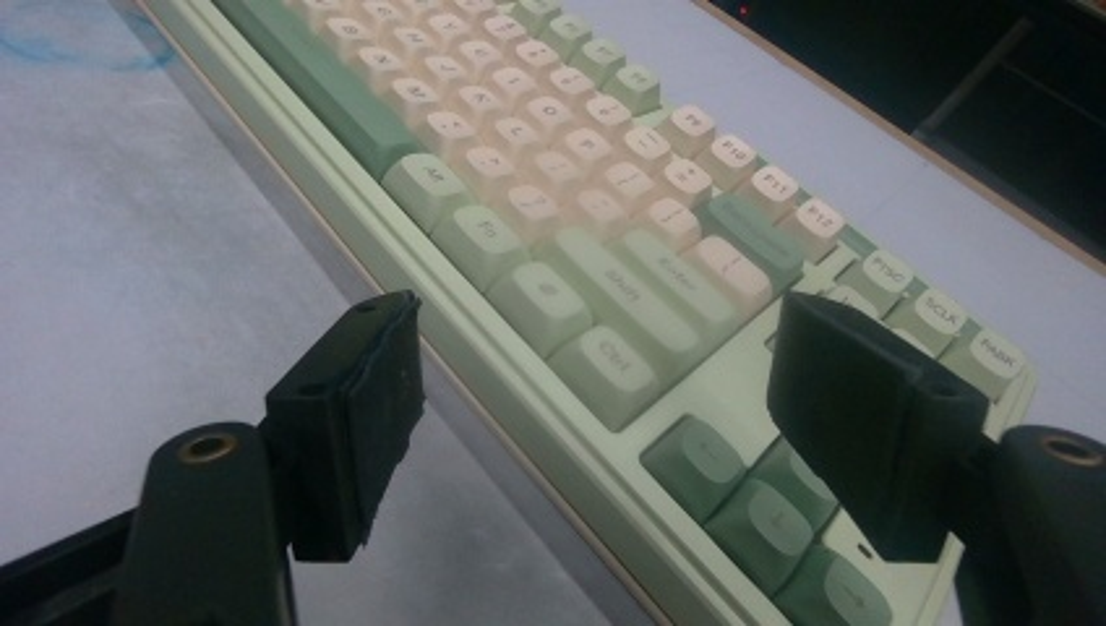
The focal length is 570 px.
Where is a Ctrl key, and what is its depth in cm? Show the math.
Position in the image: (596, 363)
Edge pixels: (575, 339), (641, 410)
Apparent size = √((641 - 575)² + (410 - 339)²) = 97 px
Real size ≈ 2.2 cm
Depth = focal length × real size / apparent size = 570 × 2.2 / 97 = 12.9 cm
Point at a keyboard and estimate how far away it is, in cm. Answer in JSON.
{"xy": [596, 236], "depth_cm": 16.0}
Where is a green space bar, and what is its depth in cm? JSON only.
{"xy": [356, 113], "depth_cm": 16.1}
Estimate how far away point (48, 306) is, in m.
0.13
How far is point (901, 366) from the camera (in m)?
0.07
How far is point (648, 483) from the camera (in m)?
0.12
